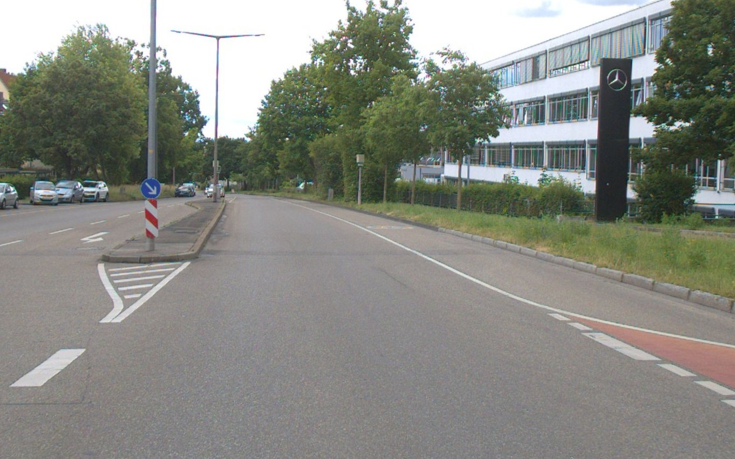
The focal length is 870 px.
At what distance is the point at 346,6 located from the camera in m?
55.4

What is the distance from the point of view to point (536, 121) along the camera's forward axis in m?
77.2

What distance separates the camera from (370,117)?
49.0 meters

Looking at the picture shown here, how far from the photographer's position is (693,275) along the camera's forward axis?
13.0 metres

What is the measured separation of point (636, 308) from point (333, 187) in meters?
56.6

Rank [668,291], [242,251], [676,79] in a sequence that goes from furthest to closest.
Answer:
[676,79] > [242,251] > [668,291]

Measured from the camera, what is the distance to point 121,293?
1240cm

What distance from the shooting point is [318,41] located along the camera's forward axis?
5800 cm

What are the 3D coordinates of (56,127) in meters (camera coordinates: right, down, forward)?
(-25.65, -7.99, 70.52)

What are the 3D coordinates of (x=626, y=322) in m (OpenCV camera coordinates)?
(3.02, 1.03, 10.40)

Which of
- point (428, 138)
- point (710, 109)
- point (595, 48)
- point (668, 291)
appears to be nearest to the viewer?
point (668, 291)

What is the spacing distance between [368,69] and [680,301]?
4543 cm

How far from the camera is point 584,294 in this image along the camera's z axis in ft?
41.6

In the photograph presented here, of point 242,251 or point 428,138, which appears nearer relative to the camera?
point 242,251

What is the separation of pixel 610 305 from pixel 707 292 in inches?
54.7

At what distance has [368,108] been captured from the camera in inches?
1987

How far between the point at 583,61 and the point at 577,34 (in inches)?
101

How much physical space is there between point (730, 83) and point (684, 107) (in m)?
1.69

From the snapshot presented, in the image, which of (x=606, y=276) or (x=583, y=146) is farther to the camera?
(x=583, y=146)

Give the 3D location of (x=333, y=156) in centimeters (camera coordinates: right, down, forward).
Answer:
(-255, -527, 6535)

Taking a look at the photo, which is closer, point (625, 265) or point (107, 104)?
point (625, 265)

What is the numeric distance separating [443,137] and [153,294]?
22.7 meters

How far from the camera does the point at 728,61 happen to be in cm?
3194
